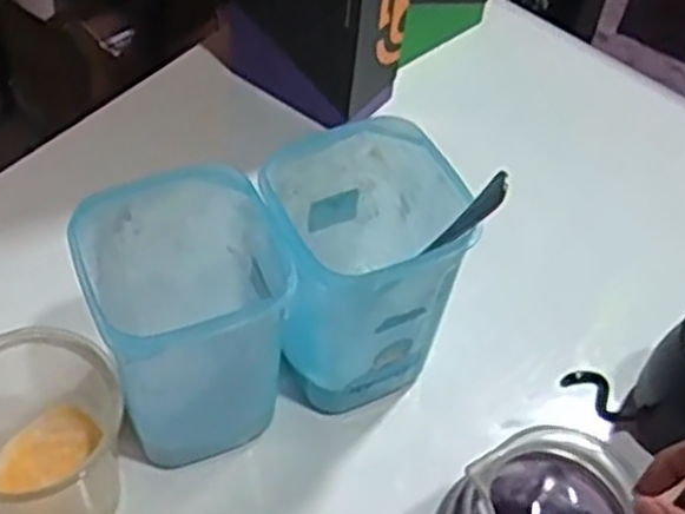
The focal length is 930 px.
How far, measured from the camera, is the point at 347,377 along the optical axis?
20.30 inches

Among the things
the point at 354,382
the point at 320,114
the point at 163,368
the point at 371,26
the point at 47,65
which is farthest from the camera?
the point at 47,65

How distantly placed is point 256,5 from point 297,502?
33.7 centimetres

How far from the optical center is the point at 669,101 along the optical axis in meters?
0.722

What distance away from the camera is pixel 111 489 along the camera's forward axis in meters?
0.509

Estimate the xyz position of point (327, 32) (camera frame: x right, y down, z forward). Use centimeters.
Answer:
(-1.0, -15.0, 62.2)

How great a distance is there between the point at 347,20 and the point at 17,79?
3.610ft

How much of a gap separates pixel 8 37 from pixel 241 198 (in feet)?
3.833

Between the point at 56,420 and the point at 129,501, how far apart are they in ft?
0.202

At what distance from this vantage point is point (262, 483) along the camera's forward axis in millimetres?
525

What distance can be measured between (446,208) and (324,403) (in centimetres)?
13.5

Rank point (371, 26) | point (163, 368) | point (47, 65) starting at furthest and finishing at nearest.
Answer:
point (47, 65)
point (371, 26)
point (163, 368)

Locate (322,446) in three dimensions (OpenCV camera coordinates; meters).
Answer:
(-0.012, 0.109, 0.538)

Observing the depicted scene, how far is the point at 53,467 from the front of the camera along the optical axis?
48.5 centimetres

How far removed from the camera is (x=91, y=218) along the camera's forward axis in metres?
0.461

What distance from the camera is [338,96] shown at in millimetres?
659

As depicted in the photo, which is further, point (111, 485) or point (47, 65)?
point (47, 65)

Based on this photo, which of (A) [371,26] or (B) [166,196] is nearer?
(B) [166,196]

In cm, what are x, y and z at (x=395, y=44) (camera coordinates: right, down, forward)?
(3.7, -14.9, 65.4)

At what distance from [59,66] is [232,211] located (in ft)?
3.639

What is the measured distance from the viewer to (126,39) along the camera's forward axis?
5.237 feet

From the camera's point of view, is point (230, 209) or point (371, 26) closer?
point (230, 209)

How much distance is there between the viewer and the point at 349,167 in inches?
20.65
